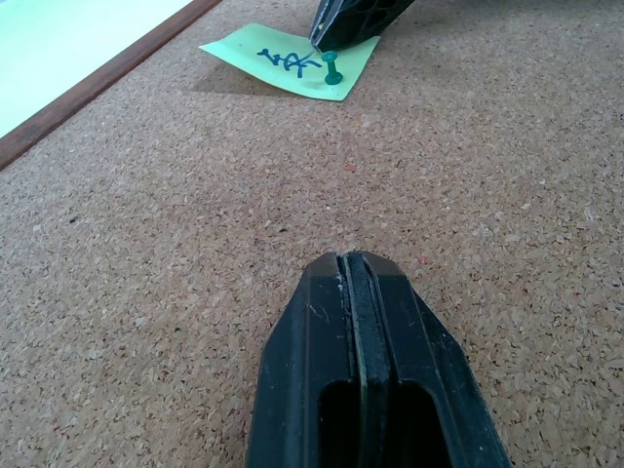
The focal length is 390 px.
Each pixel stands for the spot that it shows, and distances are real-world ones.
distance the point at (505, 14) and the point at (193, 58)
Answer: Roughly 0.164 metres
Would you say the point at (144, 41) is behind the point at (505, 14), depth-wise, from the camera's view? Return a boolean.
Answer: True
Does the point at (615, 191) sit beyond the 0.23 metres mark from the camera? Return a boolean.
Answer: False
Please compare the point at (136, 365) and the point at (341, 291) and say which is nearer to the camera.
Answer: The point at (341, 291)
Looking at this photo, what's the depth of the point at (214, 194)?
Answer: Roughly 0.137 metres
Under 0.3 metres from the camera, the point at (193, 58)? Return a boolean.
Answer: True
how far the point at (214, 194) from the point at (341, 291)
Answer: Roughly 0.076 metres
